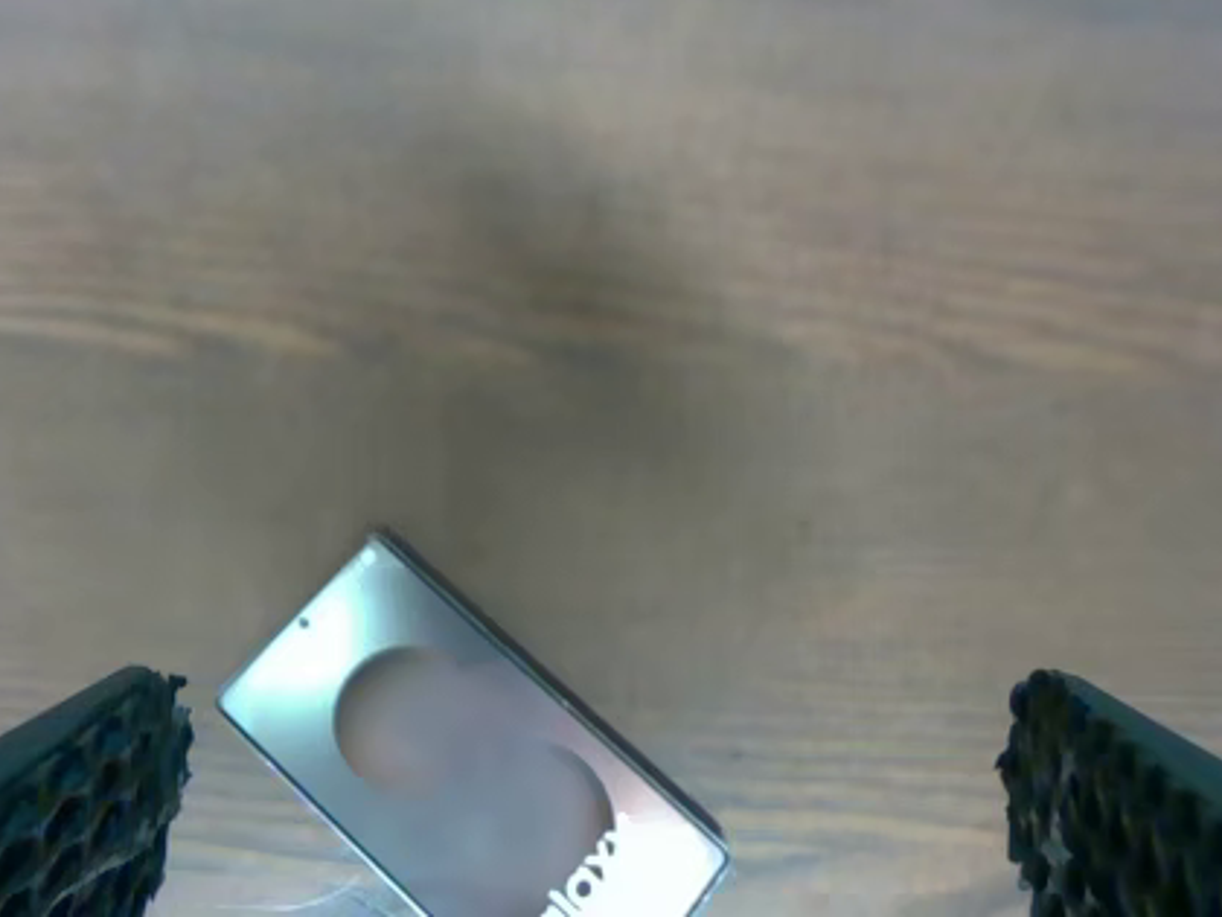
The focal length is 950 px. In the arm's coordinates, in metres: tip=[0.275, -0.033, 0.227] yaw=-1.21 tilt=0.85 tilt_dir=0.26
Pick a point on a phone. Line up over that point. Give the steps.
Phone: pixel (496, 802)
Going straight down, the gripper lands at: (519, 759)
Gap right in the picture ≈ -0.007 m
Gap up in the picture ≈ -0.012 m
Picture right, in the arm's axes = (cos(yaw), sin(yaw)) = (cos(-1.21), sin(-1.21)) = (0.353, -0.936)
Picture up, in the arm's axes = (-sin(yaw), cos(yaw)) = (0.936, 0.353)
Move = gap right × picture right + gap up × picture up = -0.007 × (0.353, -0.936) + (-0.012) × (0.936, 0.353) = (-0.014, 0.002) m
New position = tip + move = (0.275, -0.033) + (-0.014, 0.002) = (0.261, -0.031) m
Length of the move = √((-0.014)² + 0.002²) = 0.014 m
Already lined up (within 0.02 m)? 0.014 < 0.02, so yes
